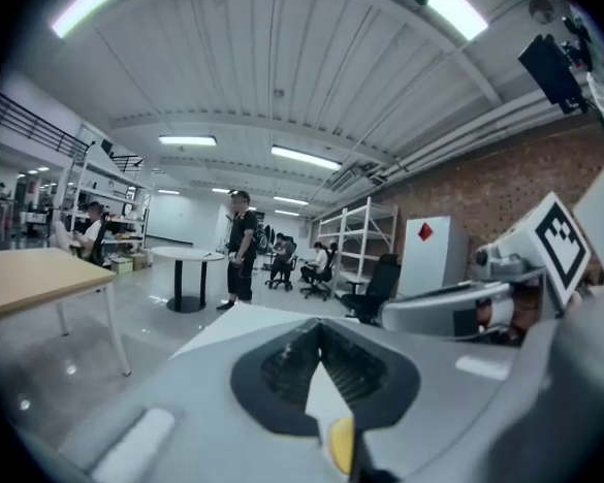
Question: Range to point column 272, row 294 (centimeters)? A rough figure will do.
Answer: Approximately 267 cm.

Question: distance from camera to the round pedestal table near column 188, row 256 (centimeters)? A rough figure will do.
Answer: Approximately 152 cm.

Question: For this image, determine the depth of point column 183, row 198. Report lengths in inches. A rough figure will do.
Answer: Approximately 156 in.

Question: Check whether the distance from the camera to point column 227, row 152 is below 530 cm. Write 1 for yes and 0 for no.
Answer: 1

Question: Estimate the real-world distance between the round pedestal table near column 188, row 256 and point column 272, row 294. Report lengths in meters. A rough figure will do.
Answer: Approximately 1.56 m.

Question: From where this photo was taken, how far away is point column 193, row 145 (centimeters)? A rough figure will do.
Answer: Approximately 249 cm.

